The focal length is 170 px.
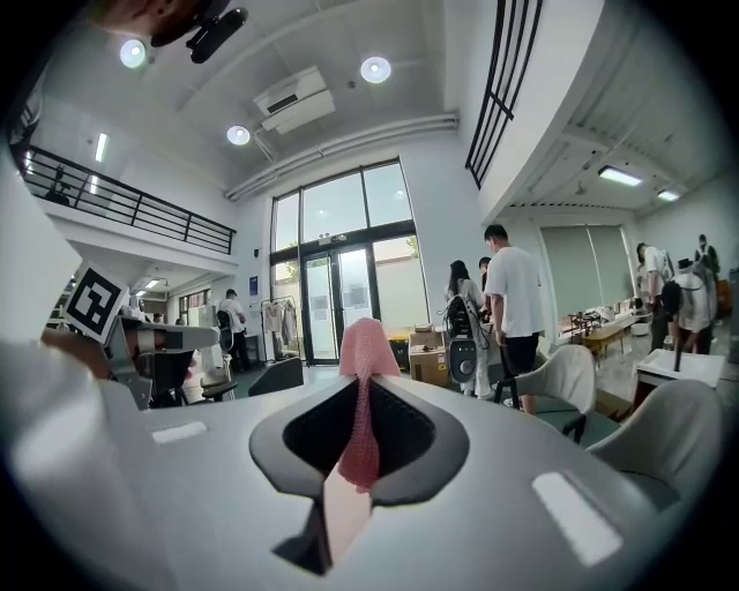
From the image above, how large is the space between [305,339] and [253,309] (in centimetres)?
146.8

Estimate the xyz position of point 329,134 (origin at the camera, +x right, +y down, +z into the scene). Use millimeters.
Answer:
(-889, -3681, 3270)

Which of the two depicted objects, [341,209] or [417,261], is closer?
[417,261]

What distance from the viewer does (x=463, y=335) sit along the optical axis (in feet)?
5.197

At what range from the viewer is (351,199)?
3508 millimetres

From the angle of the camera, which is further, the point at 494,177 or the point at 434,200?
the point at 434,200

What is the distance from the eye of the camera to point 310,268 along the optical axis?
3601 millimetres

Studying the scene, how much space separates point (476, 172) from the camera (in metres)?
2.435

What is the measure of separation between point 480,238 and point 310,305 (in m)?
3.414

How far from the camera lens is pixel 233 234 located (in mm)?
4006

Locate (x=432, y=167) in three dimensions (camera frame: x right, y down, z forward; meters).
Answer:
(1.246, -2.359, 2.853)

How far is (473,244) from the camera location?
2562 millimetres

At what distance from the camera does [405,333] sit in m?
2.995

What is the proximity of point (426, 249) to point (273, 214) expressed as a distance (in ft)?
12.563

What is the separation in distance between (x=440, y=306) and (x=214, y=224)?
540.1cm

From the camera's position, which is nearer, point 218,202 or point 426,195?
point 426,195

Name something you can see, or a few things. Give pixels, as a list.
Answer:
- cloth (363, 388)

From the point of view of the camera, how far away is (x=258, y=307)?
3561mm
